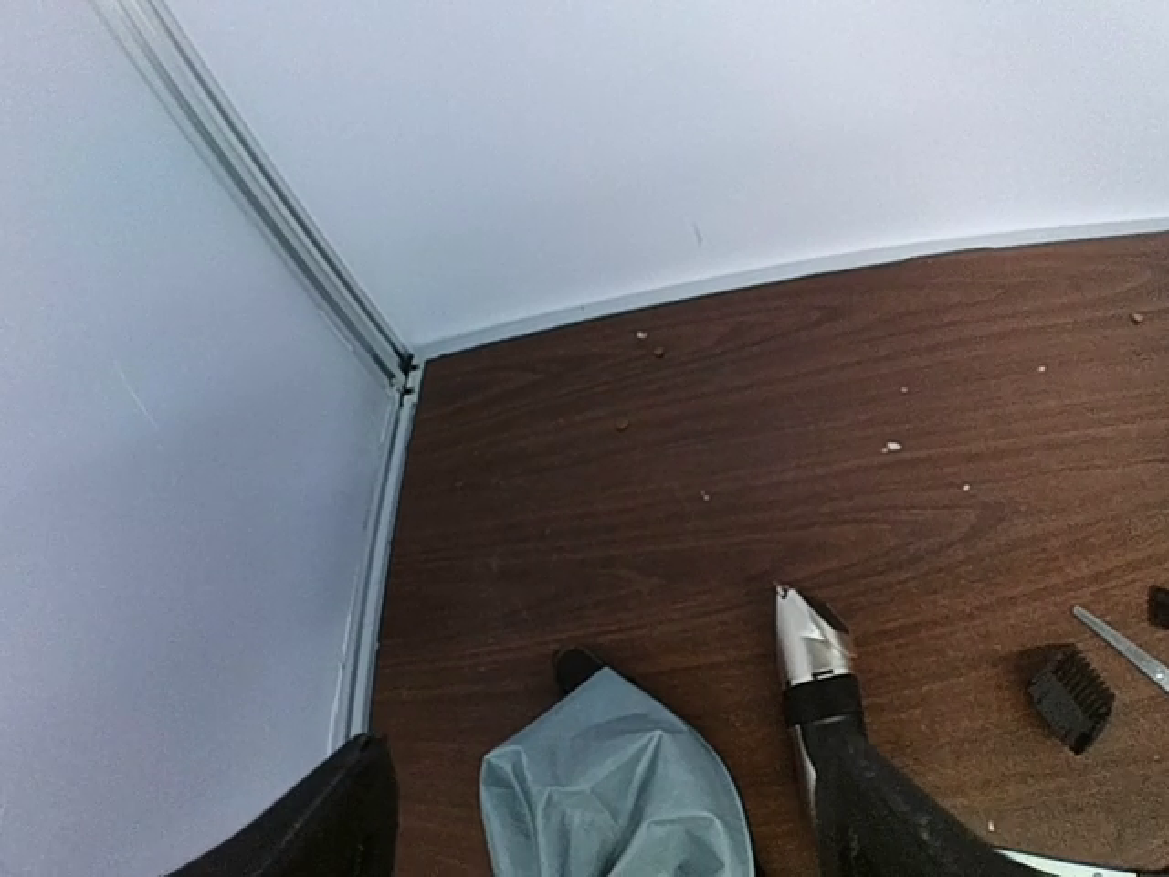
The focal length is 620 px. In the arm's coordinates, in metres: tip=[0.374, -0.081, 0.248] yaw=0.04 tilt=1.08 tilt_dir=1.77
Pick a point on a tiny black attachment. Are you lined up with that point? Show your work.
Tiny black attachment: at (1069, 693)
Spot straight below the gripper: (722, 816)
Offset right in the image ≈ 0.192 m
Offset up in the image ≈ 0.034 m
Image right, in the arm's axes = (cos(yaw), sin(yaw)) = (cos(0.04), sin(0.04)) = (0.999, 0.040)
Image up, in the arm's axes = (-sin(yaw), cos(yaw)) = (-0.040, 0.999)
Move = offset right × image right + offset up × image up = 0.192 × (0.999, 0.040) + 0.034 × (-0.040, 0.999) = (0.190, 0.042) m
Target = tip + move = (0.374, -0.081) + (0.190, 0.042) = (0.564, -0.039) m
Distance to move = √(0.190² + 0.042²) = 0.195 m
Lined up (within 0.02 m)? 0.195 ≥ 0.02, so no
